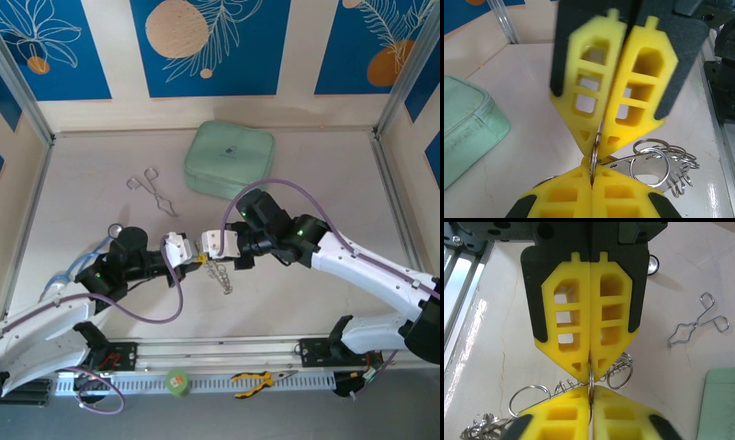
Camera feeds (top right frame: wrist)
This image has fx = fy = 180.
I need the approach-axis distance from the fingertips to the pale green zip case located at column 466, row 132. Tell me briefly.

7.5 in from the fingertips.

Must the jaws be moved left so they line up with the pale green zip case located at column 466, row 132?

yes

